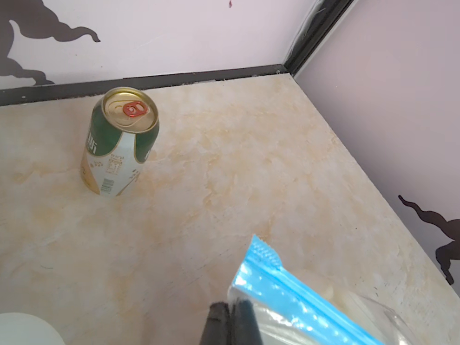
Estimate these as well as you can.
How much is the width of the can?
2.4 inches
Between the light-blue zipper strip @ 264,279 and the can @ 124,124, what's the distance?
9.1 inches
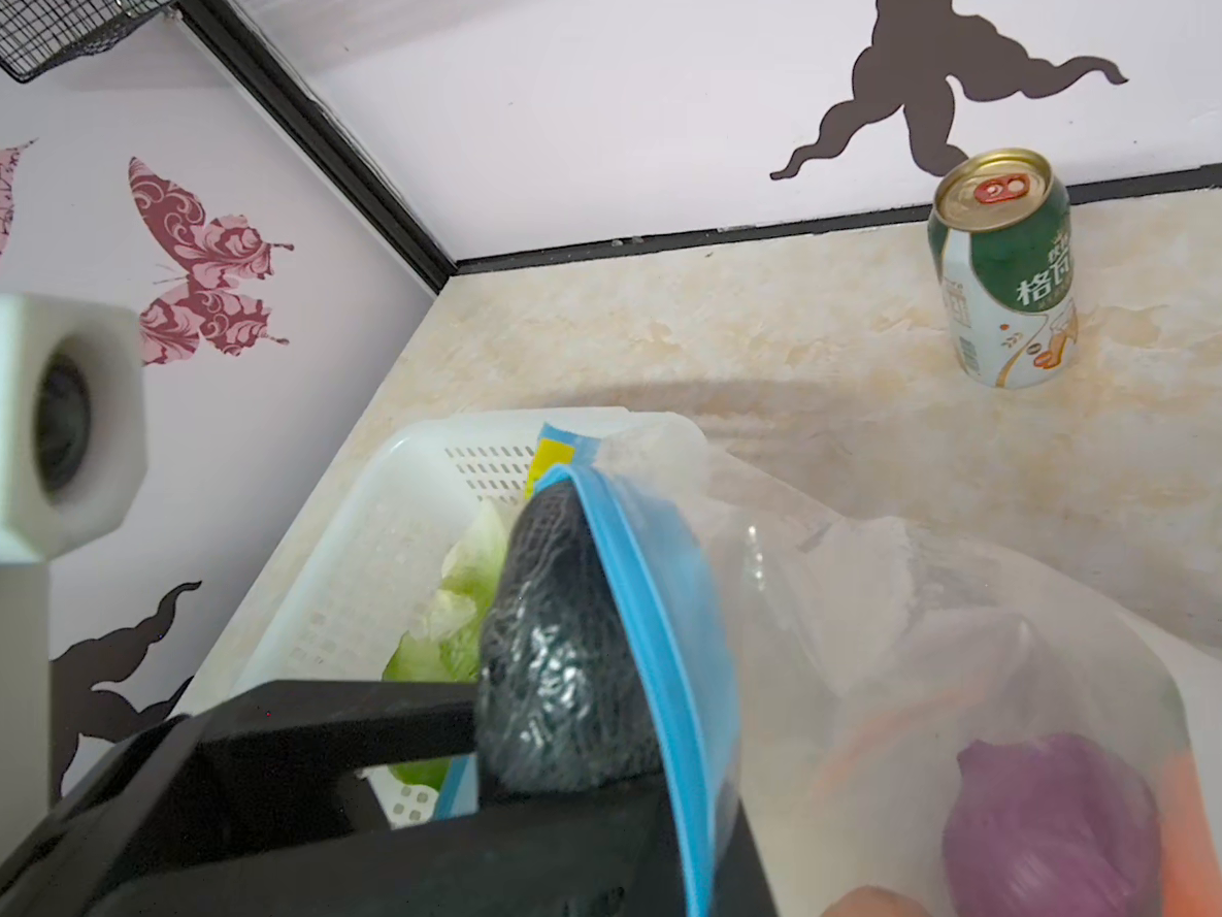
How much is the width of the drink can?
2.5 inches
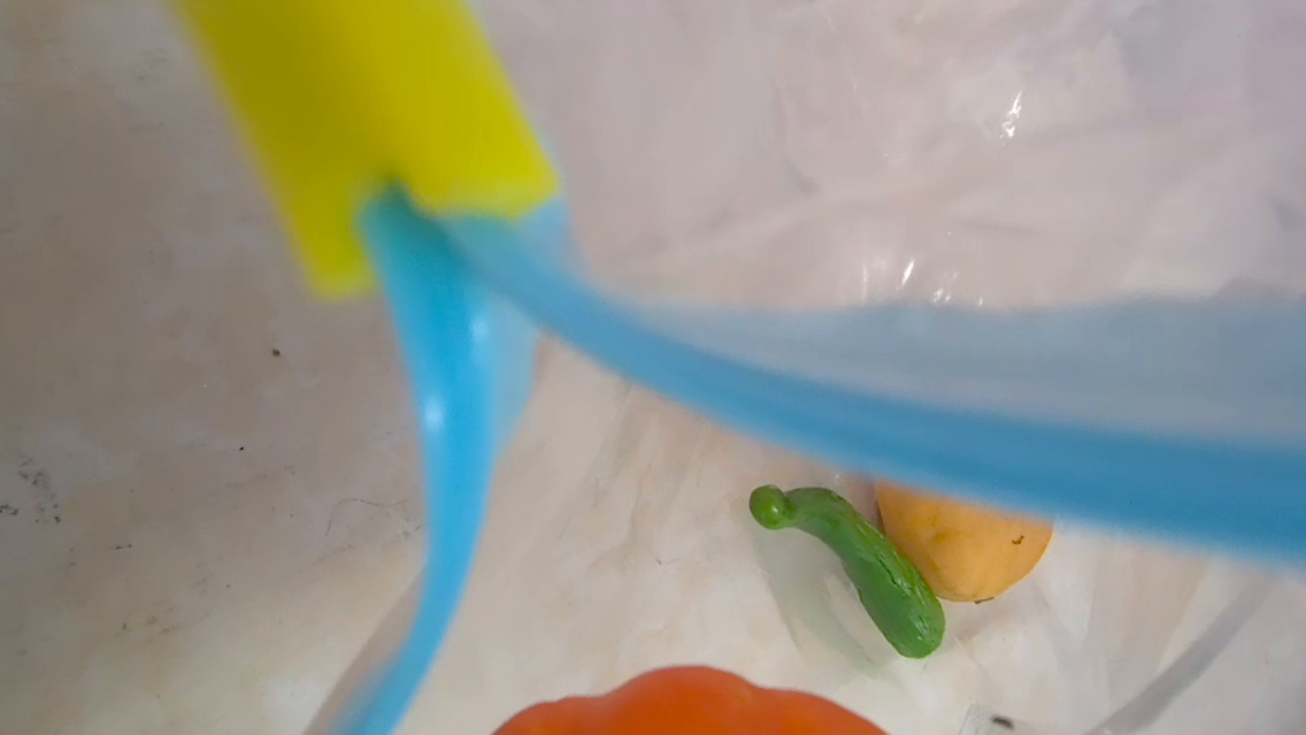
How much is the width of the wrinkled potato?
1.3 inches
